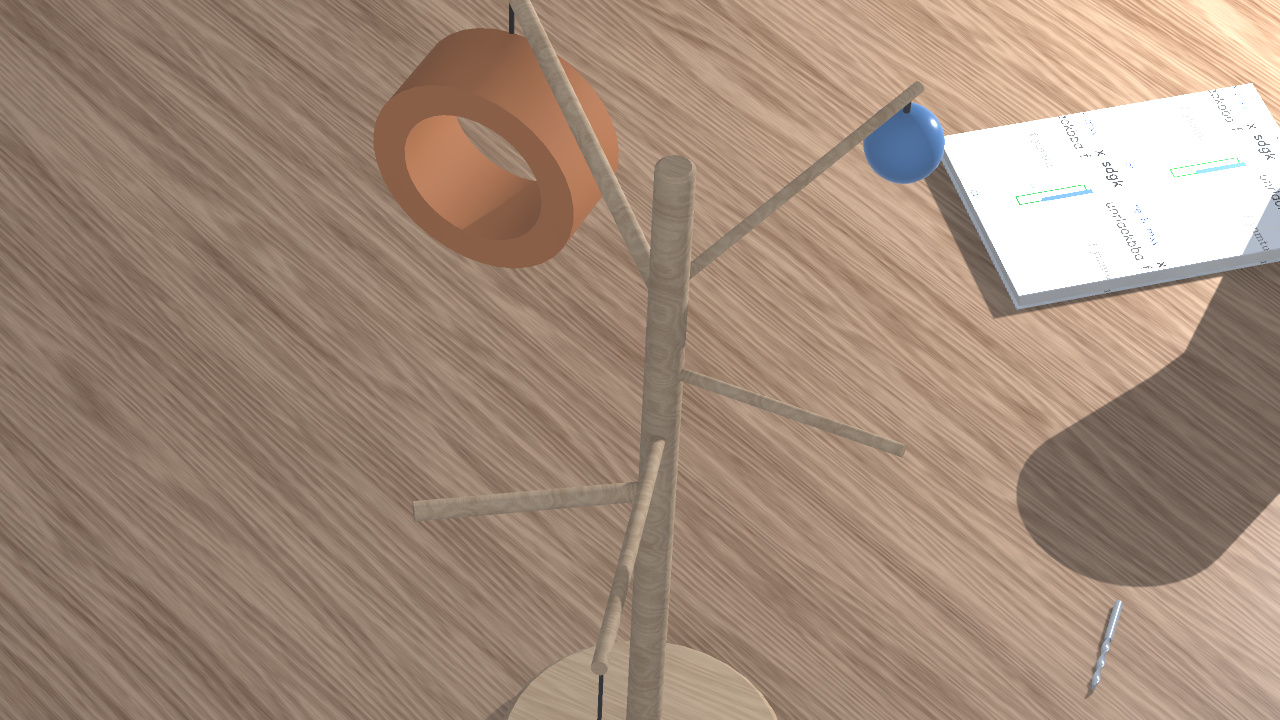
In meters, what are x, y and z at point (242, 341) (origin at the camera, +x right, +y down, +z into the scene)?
(-0.236, -0.011, 2.077)

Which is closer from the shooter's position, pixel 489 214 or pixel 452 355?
pixel 489 214

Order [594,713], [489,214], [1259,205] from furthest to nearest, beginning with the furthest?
[1259,205] → [594,713] → [489,214]

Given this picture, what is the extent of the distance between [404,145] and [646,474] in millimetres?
210

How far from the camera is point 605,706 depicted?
1.878 metres

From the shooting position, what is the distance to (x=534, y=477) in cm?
201.0

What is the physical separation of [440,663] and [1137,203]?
0.557 meters

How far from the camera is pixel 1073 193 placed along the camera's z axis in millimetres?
2174

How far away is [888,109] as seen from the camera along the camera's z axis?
1669 mm

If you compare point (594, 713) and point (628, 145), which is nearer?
point (594, 713)

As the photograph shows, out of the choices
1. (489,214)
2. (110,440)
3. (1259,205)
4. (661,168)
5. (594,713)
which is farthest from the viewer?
(1259,205)

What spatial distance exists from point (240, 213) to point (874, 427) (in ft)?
1.374

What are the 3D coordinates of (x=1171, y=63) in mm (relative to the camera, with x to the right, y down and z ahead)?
(347, -194, 2282)

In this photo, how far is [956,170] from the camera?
86.03 inches

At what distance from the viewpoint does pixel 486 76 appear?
1.672m

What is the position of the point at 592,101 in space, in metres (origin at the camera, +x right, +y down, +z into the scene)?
(-0.023, -0.125, 1.693)

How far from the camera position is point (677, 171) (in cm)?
155.3

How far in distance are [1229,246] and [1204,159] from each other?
3.10 inches

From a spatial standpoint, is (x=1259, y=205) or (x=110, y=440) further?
(x=1259, y=205)

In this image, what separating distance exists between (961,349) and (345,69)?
451 mm

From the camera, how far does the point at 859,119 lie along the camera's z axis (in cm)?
223.3

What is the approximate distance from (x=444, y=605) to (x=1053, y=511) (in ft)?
1.166

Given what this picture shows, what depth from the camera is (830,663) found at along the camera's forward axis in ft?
6.306
